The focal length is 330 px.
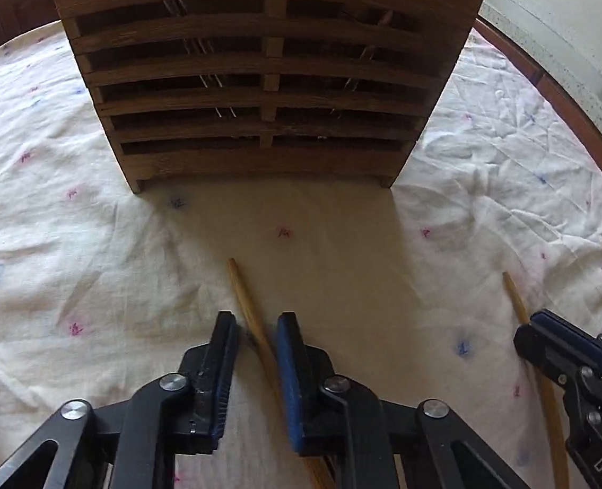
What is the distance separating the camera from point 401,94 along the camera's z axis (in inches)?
4.86

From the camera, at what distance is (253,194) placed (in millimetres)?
157

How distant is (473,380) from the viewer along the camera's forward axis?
0.420 feet

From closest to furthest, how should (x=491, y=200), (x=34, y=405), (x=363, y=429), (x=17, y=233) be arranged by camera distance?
(x=363, y=429) → (x=34, y=405) → (x=17, y=233) → (x=491, y=200)

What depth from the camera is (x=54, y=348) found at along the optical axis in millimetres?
104

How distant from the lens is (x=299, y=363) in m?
0.09

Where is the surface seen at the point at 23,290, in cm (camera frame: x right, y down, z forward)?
(-12.8, 2.3, 11.1)

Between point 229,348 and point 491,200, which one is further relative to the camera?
point 491,200

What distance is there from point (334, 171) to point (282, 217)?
37mm

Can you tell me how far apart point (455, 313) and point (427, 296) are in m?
0.02

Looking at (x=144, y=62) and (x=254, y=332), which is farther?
(x=254, y=332)

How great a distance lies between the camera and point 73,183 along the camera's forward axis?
14.4cm

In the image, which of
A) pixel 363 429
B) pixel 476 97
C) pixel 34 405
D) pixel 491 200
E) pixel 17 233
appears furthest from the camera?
pixel 476 97

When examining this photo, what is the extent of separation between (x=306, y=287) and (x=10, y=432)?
14.9 cm

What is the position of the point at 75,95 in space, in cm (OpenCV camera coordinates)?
(-16.0, -11.0, 17.9)

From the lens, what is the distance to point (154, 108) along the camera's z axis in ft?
0.36

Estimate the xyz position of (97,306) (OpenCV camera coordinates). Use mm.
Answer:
(-85, 27, 117)

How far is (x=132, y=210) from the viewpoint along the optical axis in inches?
5.57

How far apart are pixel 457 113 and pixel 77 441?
0.29m

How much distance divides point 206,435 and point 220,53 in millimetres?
114

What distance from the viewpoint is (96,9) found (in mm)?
67

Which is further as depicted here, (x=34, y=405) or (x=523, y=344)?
(x=523, y=344)

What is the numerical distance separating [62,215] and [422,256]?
0.18 metres
